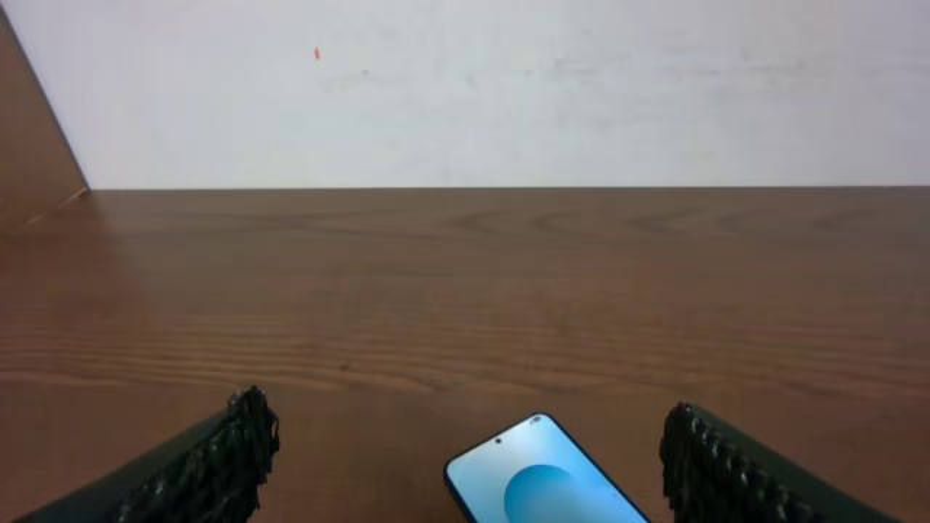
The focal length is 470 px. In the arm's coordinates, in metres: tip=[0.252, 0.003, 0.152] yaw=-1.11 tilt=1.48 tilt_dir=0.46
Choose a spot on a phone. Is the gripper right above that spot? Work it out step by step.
Phone: at (525, 478)
Where the gripper would land: below the image
Gap right in the image ≈ 0.029 m
Gap up in the image ≈ 0.092 m
Image right, in the arm's axes = (cos(yaw), sin(yaw)) = (cos(-1.11), sin(-1.11)) = (0.445, -0.896)
Image up, in the arm's axes = (-sin(yaw), cos(yaw)) = (0.896, 0.445)
Move = gap right · image right + gap up · image up = 0.029 · (0.445, -0.896) + 0.092 · (0.896, 0.445) = (0.095, 0.015) m
Target = tip + move = (0.252, 0.003) + (0.095, 0.015) = (0.347, 0.018) m
Length of the move = √(0.095² + 0.015²) = 0.096 m
Lined up (within 0.02 m)? 0.096 ≥ 0.02, so no
